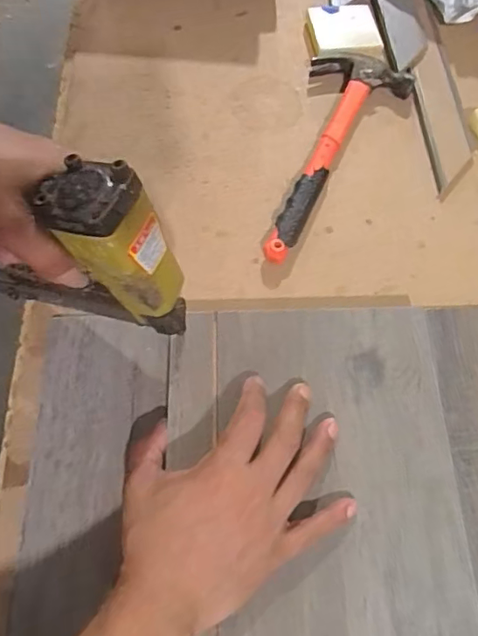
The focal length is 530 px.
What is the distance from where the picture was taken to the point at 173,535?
0.311m

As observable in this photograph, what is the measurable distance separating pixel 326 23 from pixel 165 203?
0.882 feet

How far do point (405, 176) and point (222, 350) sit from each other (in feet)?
0.813

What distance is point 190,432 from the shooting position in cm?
37.1

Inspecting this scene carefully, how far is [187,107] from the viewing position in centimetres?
50.5

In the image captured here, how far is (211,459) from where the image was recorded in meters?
0.325

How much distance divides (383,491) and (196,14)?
0.505m

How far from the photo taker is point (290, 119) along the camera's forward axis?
0.505m

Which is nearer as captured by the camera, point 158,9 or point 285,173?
point 285,173

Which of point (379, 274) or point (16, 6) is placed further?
point (16, 6)

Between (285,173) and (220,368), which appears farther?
(285,173)

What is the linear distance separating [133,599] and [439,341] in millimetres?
274

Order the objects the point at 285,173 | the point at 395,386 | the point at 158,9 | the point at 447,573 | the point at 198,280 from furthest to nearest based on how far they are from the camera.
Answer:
the point at 158,9
the point at 285,173
the point at 198,280
the point at 395,386
the point at 447,573

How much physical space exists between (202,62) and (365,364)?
1.155 ft

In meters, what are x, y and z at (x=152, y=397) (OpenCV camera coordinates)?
(-0.061, 0.056, 0.398)

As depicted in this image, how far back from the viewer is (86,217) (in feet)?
0.855

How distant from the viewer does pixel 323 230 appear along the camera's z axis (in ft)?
1.501

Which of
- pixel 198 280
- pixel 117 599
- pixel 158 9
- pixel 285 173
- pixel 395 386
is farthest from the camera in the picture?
pixel 158 9

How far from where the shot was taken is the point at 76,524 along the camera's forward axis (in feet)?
1.203

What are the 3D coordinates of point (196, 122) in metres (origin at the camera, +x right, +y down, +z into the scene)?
(-0.040, -0.188, 0.498)

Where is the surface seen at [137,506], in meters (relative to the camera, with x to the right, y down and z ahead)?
(-0.057, 0.108, 0.327)

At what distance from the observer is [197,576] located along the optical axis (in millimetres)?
304

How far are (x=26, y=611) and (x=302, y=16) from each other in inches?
22.72
